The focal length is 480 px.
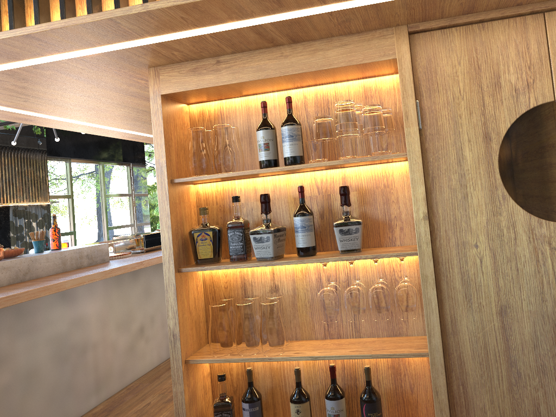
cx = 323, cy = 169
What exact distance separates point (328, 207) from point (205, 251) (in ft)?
1.85

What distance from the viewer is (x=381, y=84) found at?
2102 mm

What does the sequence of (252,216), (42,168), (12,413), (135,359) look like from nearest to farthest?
(252,216), (12,413), (135,359), (42,168)

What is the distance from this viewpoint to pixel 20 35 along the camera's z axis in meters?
1.59

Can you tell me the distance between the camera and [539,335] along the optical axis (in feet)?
5.69

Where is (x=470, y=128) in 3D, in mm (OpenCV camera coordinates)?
(550, -154, 1811)

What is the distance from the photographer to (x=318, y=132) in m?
1.96

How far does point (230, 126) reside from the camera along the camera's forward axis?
6.78 ft

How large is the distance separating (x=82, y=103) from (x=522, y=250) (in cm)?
227

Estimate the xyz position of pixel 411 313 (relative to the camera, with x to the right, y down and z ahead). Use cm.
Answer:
(34, 55, 186)

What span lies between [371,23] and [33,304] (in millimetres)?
2881

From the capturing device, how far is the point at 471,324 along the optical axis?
5.86 feet

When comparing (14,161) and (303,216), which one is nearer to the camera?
(303,216)

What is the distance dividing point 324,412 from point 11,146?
7.48m

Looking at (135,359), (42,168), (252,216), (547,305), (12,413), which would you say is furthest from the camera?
(42,168)

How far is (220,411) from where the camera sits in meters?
2.04

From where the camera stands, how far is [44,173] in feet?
26.8

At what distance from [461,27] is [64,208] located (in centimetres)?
919

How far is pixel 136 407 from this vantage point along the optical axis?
11.6ft

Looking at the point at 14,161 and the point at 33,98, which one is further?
the point at 14,161

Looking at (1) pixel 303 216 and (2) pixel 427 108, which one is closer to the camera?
(2) pixel 427 108

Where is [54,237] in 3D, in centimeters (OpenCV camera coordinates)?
(-205, 51, 367)

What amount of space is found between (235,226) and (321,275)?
432mm
